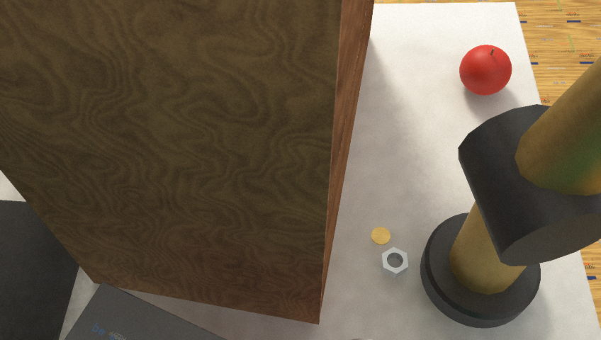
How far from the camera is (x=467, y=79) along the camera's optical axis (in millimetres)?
730

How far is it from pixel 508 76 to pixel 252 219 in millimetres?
428

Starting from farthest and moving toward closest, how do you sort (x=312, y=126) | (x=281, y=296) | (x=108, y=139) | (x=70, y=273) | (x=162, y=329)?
(x=70, y=273) → (x=281, y=296) → (x=162, y=329) → (x=108, y=139) → (x=312, y=126)

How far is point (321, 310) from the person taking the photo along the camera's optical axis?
0.621 m

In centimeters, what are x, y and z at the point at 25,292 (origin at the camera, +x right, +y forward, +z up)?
(-27.7, 62.2, -12.3)

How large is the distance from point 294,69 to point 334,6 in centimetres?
4.5

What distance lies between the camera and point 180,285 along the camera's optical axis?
0.590 metres

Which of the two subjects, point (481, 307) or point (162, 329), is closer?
point (162, 329)

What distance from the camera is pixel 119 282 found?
24.31 inches

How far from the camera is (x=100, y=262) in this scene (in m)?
0.575

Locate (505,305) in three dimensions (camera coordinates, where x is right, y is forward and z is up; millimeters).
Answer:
(195, 587, -129)

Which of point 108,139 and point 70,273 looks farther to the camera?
point 70,273

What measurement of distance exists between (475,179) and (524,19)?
176.2 cm

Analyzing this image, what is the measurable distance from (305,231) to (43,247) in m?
0.348

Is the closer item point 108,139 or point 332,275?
point 108,139

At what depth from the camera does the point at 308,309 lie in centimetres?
57.8

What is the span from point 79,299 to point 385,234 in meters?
0.324

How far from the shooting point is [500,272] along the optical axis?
21.42 inches

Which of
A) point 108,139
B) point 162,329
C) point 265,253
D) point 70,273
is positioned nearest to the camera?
point 108,139

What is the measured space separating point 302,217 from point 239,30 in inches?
6.91

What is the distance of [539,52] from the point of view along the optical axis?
6.486 feet

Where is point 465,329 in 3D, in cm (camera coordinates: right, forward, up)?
(16.3, 61.0, -15.8)

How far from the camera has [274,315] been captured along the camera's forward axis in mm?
615
